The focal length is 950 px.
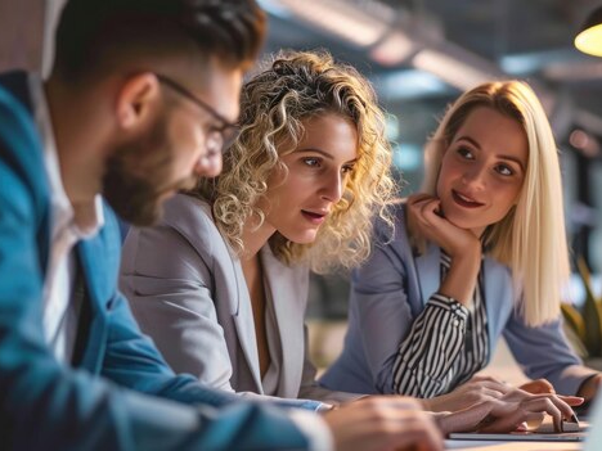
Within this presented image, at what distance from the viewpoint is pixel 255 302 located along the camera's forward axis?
88.0 inches

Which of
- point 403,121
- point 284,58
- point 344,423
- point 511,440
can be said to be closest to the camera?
point 344,423

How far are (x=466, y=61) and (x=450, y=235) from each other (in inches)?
217

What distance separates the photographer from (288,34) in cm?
917

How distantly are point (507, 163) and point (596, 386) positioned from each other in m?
0.60

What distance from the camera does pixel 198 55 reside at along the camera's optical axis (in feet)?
3.57

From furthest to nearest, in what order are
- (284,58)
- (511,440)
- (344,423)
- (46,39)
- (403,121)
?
(403,121), (46,39), (284,58), (511,440), (344,423)

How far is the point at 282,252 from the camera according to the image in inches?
90.6

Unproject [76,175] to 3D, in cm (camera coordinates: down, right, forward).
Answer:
(-6, -26, 112)

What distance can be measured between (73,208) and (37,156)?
0.18 m

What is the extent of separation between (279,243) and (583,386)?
865 millimetres

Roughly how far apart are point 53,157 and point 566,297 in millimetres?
2282

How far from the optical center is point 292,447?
0.94 metres

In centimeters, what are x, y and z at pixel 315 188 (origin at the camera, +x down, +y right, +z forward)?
(-8, 3, 213)

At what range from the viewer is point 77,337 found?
129 cm

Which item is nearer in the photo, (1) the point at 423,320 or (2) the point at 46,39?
(1) the point at 423,320

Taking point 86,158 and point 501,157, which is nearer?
point 86,158

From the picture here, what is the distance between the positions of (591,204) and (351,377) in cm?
1070

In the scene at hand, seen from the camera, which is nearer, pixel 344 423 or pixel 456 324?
pixel 344 423

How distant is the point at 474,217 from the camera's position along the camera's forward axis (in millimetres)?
2513

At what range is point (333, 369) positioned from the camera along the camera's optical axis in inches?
104

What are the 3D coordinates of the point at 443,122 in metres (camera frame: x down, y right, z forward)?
(-0.29, 0.40, 2.67)

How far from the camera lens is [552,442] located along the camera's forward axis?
161 cm
